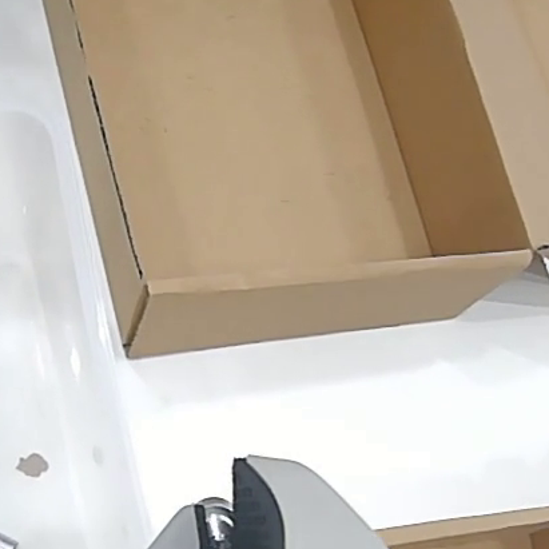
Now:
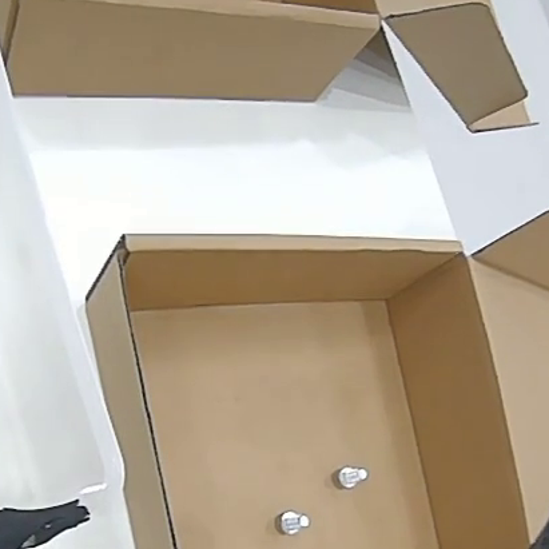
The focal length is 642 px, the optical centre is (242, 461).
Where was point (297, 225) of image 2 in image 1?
[431, 457]
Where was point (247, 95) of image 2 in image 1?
[380, 322]
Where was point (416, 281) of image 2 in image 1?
out of view
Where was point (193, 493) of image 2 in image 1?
out of view
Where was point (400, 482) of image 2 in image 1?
out of view
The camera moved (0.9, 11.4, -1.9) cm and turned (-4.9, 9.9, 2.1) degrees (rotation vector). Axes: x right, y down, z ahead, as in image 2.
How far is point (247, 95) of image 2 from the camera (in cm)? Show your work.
Same point in image 1: (380, 322)
Lens distortion: too large to triangulate
Depth by eye ~ 39.0 cm
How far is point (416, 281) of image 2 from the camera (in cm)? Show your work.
Same point in image 1: out of view, so can't triangulate
Depth by eye ~ 40.6 cm
